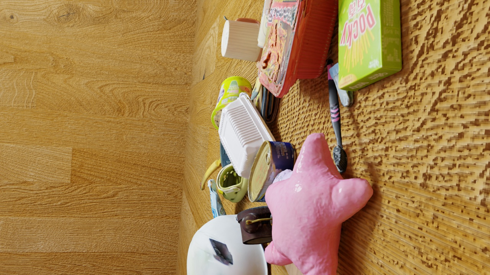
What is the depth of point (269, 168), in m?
0.628
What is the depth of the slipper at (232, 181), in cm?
88.7
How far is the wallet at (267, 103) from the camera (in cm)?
75.0
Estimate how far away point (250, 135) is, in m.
0.717
